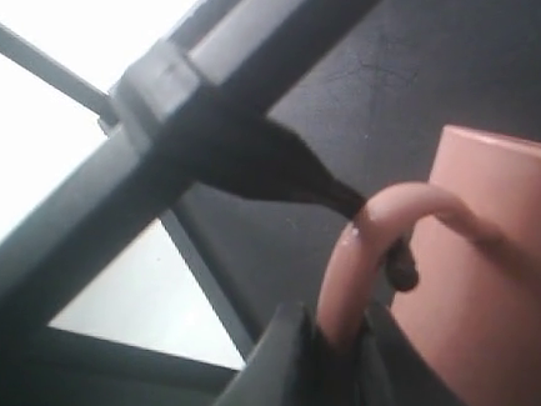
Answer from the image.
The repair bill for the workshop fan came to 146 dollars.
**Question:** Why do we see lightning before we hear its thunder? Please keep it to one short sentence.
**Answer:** Light travels much faster than sound.

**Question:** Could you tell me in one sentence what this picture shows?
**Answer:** A pink mug-like object hangs by its curved handle from a dark hook on a dark bar, with a dark surface and bright white areas behind it.

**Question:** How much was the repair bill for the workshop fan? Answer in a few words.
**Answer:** 146 dollars

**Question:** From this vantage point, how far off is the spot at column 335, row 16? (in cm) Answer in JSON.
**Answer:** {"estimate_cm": 8.4}

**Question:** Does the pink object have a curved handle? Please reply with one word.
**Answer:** Yes

